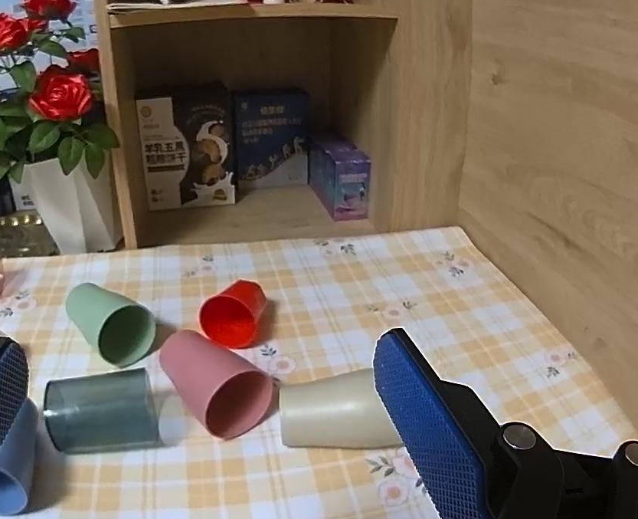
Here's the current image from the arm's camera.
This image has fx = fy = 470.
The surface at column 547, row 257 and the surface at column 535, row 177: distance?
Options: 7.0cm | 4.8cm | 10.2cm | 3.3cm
10.2cm
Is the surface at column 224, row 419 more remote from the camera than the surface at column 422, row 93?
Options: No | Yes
No
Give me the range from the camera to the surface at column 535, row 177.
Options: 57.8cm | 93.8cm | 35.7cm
57.8cm
